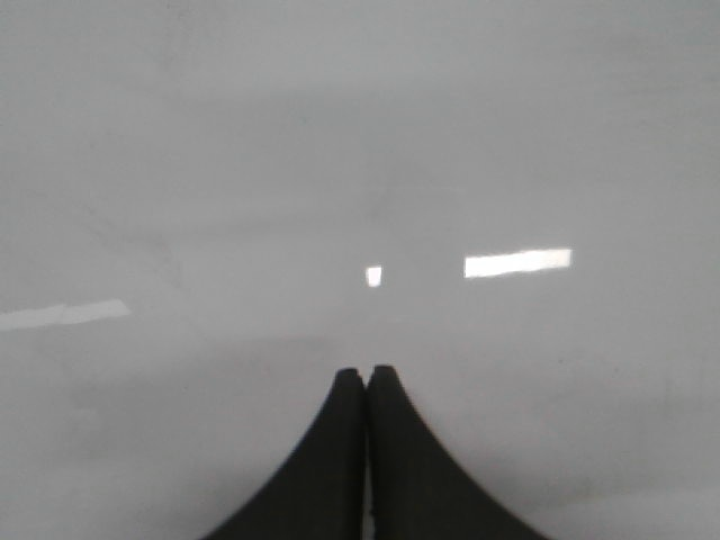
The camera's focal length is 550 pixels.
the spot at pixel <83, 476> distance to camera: 7 inches
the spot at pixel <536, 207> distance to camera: 6 inches
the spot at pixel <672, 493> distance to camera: 6 inches
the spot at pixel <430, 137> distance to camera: 6 inches
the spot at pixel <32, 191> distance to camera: 6 inches
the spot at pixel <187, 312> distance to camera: 6 inches
